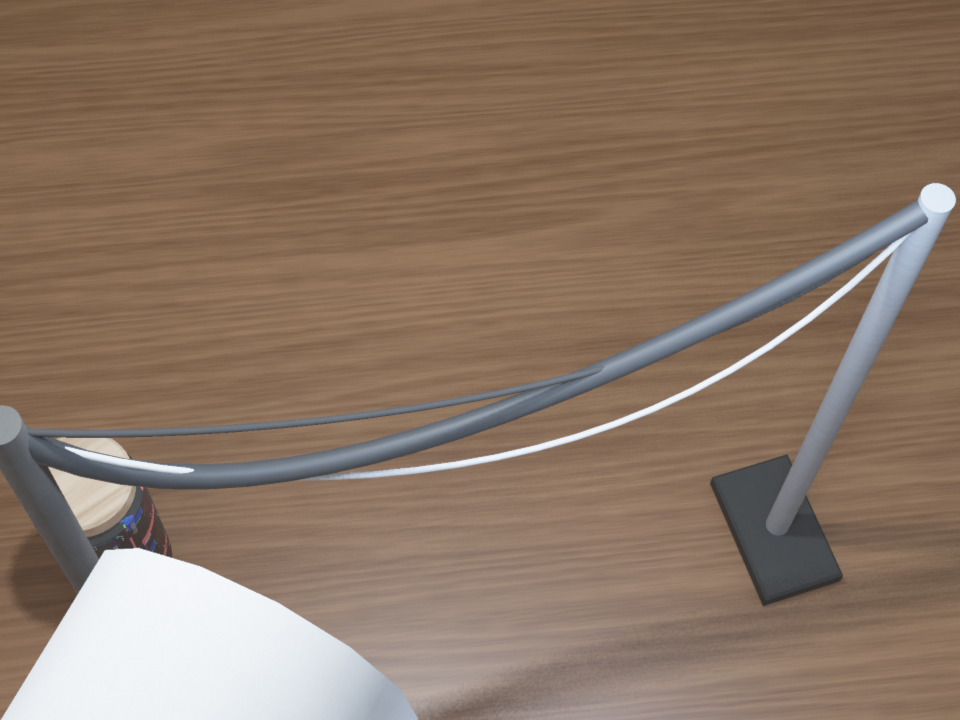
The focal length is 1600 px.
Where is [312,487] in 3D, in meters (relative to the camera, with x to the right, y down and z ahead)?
(-0.114, 0.087, 1.086)

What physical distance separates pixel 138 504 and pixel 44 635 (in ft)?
0.49

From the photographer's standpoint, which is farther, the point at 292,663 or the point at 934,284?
the point at 934,284

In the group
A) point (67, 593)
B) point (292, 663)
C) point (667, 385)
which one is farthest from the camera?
point (667, 385)

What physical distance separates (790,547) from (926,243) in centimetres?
36.8

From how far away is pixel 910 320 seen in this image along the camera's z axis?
3.790 feet

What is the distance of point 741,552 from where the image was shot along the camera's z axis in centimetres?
106.4

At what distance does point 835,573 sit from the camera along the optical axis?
1048 mm

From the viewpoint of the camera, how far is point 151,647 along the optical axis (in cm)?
40.2

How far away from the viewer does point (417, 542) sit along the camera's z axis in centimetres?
106.9

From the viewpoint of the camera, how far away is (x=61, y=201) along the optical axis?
1190 millimetres

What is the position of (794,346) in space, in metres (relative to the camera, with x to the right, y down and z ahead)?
(0.225, -0.010, 1.144)

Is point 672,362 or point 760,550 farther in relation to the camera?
point 672,362

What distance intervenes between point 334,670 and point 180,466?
12.33 inches

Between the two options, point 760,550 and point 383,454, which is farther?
point 760,550

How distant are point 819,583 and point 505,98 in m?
0.45

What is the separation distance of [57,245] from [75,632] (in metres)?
0.80

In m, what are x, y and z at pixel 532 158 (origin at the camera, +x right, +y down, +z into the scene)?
(0.040, -0.153, 1.215)

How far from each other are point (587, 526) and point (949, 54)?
503 mm

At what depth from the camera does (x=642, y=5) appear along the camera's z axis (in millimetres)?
1286

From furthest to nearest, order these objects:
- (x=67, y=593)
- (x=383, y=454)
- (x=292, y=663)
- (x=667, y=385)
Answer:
1. (x=667, y=385)
2. (x=67, y=593)
3. (x=383, y=454)
4. (x=292, y=663)

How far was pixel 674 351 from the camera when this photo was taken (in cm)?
75.3

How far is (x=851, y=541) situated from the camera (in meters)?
1.07
